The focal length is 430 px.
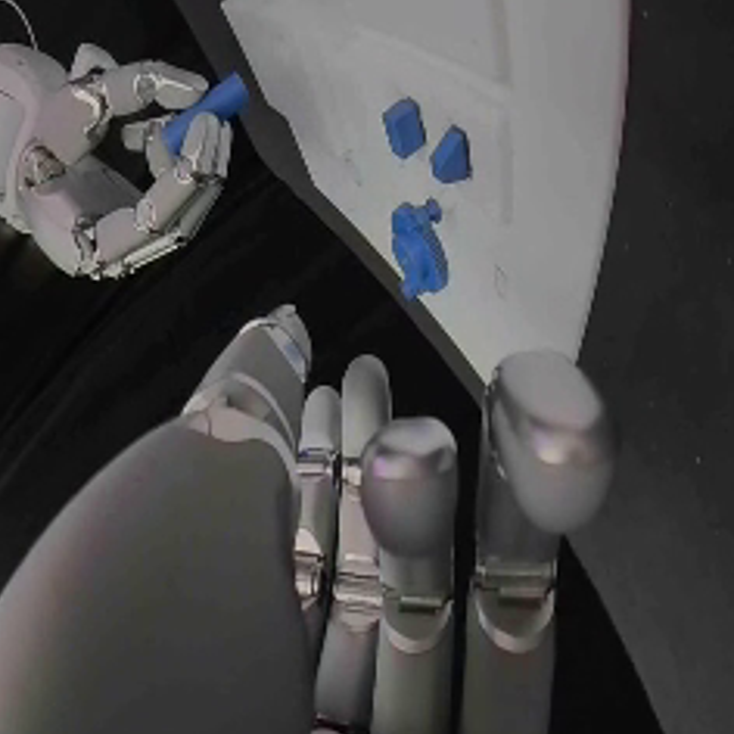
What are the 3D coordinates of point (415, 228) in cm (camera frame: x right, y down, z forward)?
(3.4, -7.3, 28.4)

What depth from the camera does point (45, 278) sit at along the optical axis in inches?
29.95

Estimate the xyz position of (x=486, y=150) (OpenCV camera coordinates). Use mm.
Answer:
(59, -81, 196)

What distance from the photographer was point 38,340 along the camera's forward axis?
0.832 metres

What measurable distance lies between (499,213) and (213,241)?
658 mm

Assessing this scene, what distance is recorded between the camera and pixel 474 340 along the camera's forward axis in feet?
1.074

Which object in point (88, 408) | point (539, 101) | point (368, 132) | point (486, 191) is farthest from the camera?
point (88, 408)

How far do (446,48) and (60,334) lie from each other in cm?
101.7

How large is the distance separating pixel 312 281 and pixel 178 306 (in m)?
0.280

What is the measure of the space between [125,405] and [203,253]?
0.914 ft

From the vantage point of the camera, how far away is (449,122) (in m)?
0.207

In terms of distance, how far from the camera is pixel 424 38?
184mm

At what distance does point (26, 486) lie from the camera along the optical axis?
0.758 meters

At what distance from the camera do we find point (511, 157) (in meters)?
0.194

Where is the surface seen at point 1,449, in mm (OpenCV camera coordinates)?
(-1016, 144, 874)

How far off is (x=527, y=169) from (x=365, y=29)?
10.4 cm

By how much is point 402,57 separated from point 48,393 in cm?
103.5

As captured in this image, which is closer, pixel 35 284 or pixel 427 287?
pixel 427 287

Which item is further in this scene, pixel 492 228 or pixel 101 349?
pixel 101 349

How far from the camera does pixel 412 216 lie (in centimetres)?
28.4

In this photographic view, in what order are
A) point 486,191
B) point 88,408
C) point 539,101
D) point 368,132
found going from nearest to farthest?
point 539,101 < point 486,191 < point 368,132 < point 88,408

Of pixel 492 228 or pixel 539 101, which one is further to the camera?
pixel 492 228

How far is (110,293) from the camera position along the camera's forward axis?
33.28 inches
